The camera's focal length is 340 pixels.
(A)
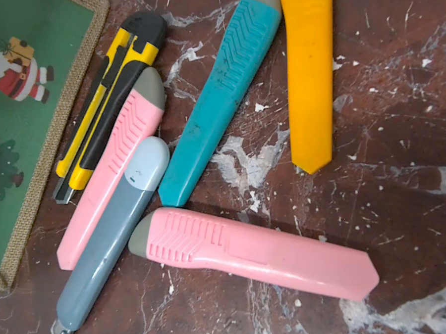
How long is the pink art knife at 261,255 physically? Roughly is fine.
15 cm
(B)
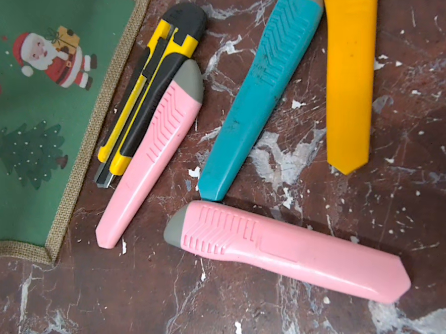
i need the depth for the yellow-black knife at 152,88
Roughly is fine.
26 cm
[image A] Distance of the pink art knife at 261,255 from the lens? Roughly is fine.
19 cm
